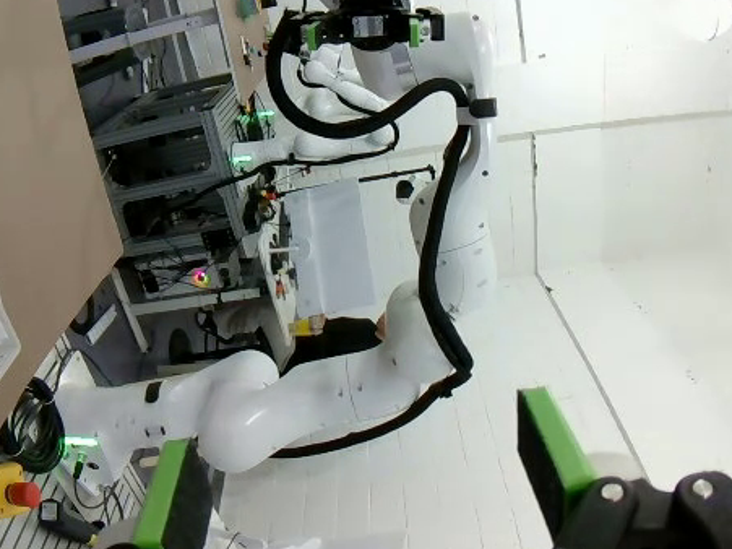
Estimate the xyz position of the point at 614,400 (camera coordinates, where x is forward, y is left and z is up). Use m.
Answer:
(2.942, -1.343, -0.678)

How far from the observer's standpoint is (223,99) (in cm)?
233.7

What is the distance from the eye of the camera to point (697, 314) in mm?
3352

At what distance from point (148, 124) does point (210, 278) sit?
2.490 ft

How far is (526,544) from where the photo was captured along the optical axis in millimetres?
2328

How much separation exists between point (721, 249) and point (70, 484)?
4408 mm

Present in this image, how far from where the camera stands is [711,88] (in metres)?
3.455

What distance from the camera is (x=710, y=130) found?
358.9 centimetres

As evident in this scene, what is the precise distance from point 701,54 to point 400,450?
10.536 ft

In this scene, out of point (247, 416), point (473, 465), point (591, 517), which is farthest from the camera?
point (473, 465)

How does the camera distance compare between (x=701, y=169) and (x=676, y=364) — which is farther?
(x=701, y=169)

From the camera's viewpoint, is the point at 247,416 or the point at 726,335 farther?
the point at 726,335

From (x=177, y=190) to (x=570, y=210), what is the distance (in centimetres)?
266.9

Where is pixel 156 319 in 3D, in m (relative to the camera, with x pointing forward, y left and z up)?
(2.821, 1.047, -0.228)

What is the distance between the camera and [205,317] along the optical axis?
3.082 meters

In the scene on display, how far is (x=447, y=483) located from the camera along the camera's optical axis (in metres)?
2.754

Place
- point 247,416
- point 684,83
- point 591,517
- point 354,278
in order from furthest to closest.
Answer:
point 684,83
point 354,278
point 247,416
point 591,517

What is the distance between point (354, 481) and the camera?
2888mm

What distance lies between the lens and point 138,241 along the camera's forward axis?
2.529 m

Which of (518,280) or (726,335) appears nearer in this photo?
(726,335)

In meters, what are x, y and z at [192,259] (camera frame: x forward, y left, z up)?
(2.611, 0.792, 0.069)

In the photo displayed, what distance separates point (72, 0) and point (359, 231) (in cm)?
178.1

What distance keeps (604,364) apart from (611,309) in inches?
21.76
